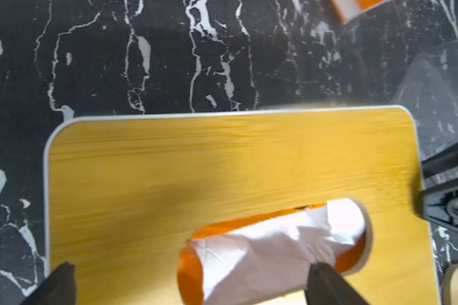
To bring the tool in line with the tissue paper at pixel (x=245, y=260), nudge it right.
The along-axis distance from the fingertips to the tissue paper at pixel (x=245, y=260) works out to 1.2 inches.
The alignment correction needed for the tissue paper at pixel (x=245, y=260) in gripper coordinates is 0.9 inches right and 1.3 inches down.
